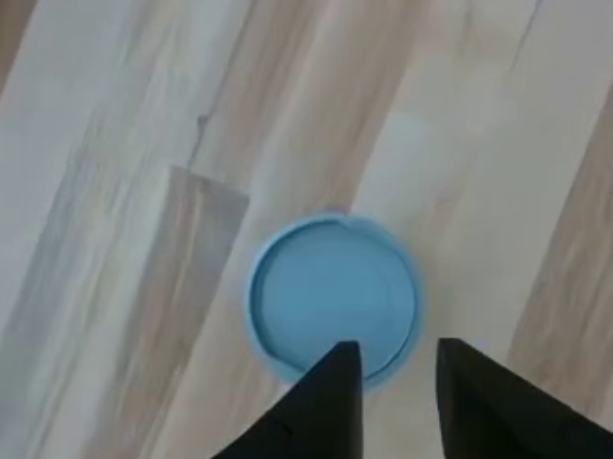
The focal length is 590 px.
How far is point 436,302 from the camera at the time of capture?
258 millimetres

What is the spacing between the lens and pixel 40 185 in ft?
0.942

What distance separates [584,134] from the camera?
0.255 metres

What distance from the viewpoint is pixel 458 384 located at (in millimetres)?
86

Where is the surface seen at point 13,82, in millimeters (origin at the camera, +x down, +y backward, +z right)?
(-70, -293, -140)

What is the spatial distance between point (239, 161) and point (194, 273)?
0.183 ft

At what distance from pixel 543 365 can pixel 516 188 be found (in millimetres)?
79

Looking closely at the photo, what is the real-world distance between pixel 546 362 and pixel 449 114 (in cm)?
11.9

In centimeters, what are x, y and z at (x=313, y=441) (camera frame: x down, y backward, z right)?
(2.4, -6.6, 0.1)

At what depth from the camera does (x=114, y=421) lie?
274mm

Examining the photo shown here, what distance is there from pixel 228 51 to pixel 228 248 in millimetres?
92

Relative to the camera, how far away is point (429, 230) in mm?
261

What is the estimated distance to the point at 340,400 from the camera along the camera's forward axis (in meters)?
0.078

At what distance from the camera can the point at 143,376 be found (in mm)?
274

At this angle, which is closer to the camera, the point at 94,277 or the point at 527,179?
the point at 527,179

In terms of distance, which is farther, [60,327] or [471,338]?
[60,327]

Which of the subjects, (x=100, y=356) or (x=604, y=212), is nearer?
(x=604, y=212)

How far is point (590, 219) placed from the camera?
0.251m

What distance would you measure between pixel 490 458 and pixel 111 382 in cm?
23.6

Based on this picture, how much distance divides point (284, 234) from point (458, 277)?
9.0 cm

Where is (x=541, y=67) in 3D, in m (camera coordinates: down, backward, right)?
(-0.072, -0.260, 0.106)
